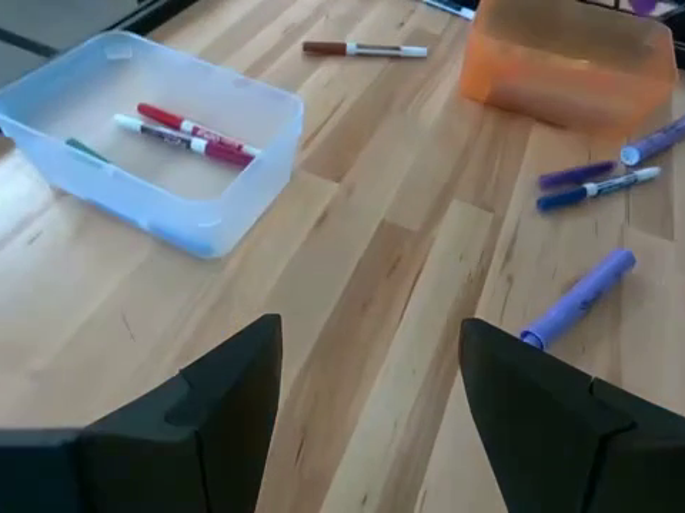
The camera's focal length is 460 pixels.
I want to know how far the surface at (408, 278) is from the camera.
12.9 inches
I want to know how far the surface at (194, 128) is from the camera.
15.2 inches
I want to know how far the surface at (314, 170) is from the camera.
15.2 inches
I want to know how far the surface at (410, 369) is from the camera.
11.3 inches
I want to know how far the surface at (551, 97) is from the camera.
17.3 inches
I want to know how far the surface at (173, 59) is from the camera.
14.2 inches
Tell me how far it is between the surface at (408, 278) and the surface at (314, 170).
5.0 inches
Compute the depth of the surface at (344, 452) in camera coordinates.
9.9 inches
